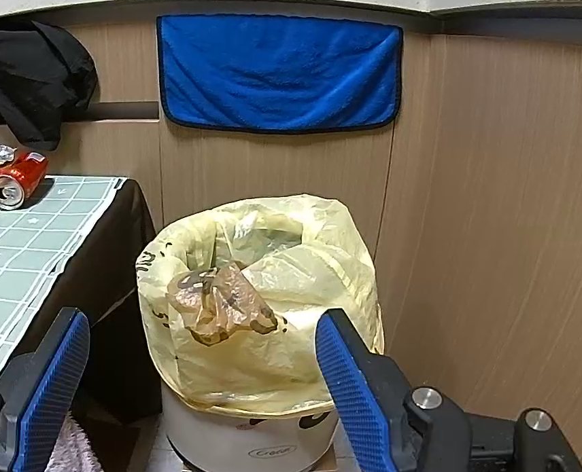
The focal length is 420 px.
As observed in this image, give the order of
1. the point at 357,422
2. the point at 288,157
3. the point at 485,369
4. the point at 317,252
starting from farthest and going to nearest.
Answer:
the point at 288,157 → the point at 485,369 → the point at 317,252 → the point at 357,422

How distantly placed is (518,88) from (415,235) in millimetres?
338

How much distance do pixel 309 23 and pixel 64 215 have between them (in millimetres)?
433

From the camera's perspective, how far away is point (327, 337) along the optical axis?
11.7cm

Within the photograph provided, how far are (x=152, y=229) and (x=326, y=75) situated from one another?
372mm

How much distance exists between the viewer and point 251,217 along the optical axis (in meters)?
0.519

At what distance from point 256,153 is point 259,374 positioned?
0.373m

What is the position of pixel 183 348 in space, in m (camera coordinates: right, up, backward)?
(-0.085, -0.093, -0.326)

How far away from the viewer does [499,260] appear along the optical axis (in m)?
0.424

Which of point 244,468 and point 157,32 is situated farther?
point 157,32

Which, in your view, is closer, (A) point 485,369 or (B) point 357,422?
(B) point 357,422

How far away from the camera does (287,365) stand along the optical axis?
345mm

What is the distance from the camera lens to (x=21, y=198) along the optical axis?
1.574ft

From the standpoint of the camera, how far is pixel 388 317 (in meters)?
0.762

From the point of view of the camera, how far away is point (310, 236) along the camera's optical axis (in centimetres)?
50.2

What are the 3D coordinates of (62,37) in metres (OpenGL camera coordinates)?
(-0.330, 0.298, -0.503)

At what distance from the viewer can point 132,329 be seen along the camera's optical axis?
1.940 ft

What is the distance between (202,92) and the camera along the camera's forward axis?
0.570 metres

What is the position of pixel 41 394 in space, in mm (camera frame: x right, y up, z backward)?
(-50, -35, -72)

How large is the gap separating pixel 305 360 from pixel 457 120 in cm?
37.7

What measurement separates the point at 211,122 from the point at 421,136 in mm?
328

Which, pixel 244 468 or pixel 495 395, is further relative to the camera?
pixel 244 468

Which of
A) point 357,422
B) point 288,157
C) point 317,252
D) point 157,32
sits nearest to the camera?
point 357,422
